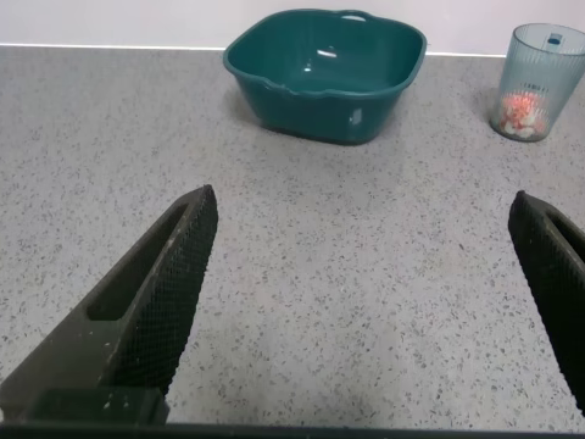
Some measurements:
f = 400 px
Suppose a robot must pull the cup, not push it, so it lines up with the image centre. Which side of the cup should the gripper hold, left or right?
left

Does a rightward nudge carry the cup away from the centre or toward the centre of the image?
away from the centre

